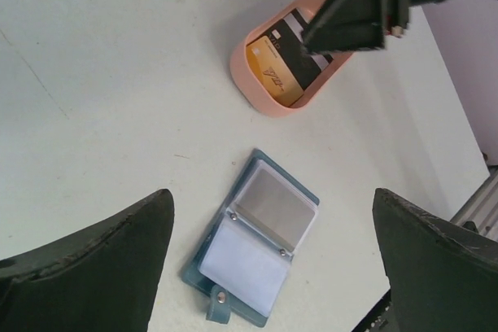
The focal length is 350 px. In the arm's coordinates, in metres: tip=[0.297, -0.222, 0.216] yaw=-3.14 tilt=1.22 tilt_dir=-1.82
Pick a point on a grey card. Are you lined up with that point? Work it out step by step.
Grey card: pixel (275, 209)
Where the gripper would land if lowered straight down: (146, 224)
Gap right in the image ≈ 0.132 m
Gap up in the image ≈ 0.020 m
Image right, in the arm's axes = (cos(yaw), sin(yaw)) = (cos(-3.14), sin(-3.14)) = (-1.000, -0.002)
Image up, in the arm's axes = (-sin(yaw), cos(yaw)) = (0.002, -1.000)
Move = gap right · image right + gap up · image up = 0.132 · (-1.000, -0.002) + 0.020 · (0.002, -1.000) = (-0.132, -0.020) m
Target = tip + move = (0.297, -0.222) + (-0.132, -0.020) = (0.165, -0.242) m
Distance to move = √((-0.132)² + (-0.020)²) = 0.134 m
Lined up (within 0.02 m)? 0.134 ≥ 0.02, so no
